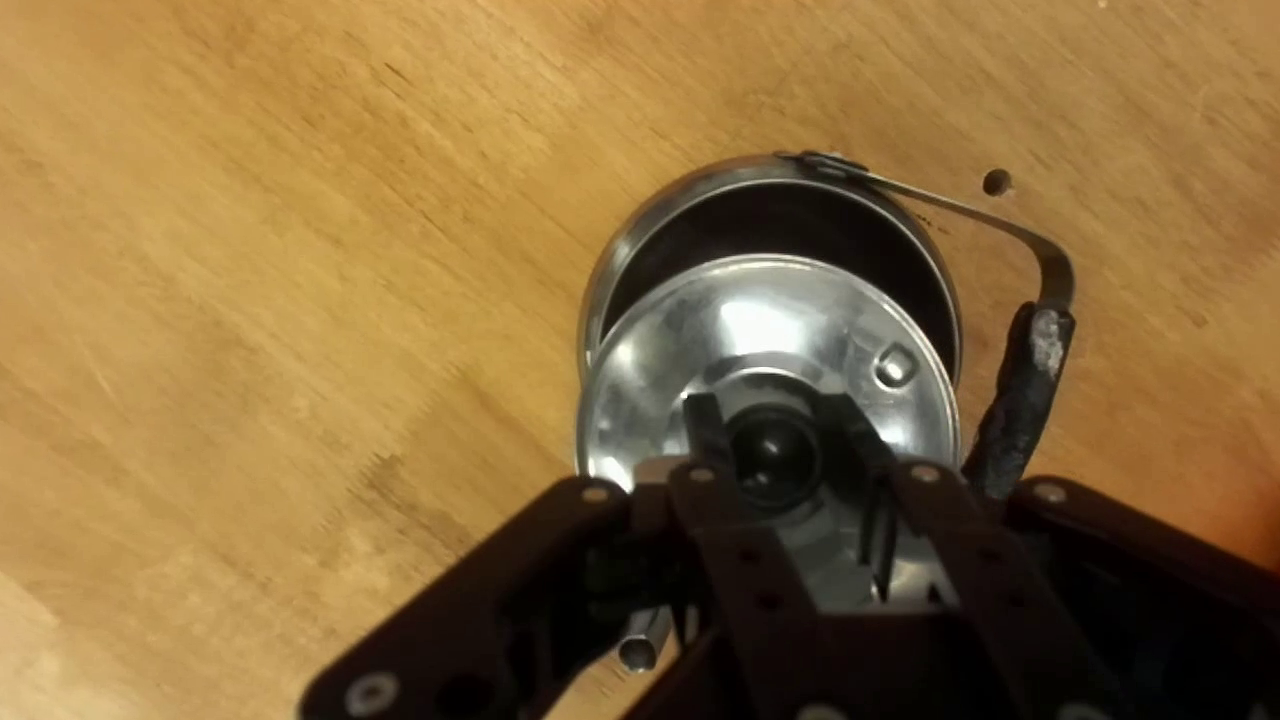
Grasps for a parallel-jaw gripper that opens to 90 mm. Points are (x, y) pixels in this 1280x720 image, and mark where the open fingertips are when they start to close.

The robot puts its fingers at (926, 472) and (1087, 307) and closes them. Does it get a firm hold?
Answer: Yes

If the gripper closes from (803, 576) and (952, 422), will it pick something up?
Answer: No

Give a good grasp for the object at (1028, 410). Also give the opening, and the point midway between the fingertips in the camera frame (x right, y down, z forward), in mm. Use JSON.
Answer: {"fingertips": [[922, 504], [1070, 238]], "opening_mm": 90, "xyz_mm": [106, 4, 221]}

